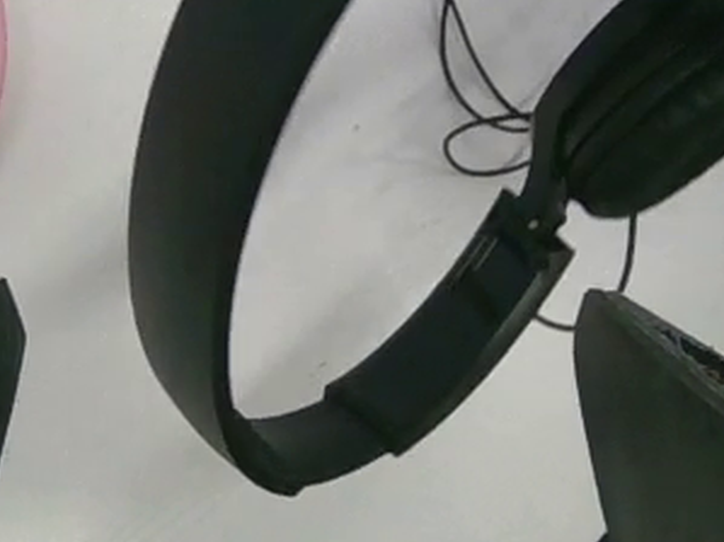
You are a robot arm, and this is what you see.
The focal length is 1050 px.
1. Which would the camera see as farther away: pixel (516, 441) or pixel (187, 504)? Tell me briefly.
My answer is pixel (516, 441).
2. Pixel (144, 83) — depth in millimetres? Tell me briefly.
Roughly 402mm.
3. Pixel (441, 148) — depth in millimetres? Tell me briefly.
Somewhere near 465mm.
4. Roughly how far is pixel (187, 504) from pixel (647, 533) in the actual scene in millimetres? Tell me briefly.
Around 298mm, point to point.
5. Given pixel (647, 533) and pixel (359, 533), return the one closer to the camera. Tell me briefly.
Pixel (647, 533).
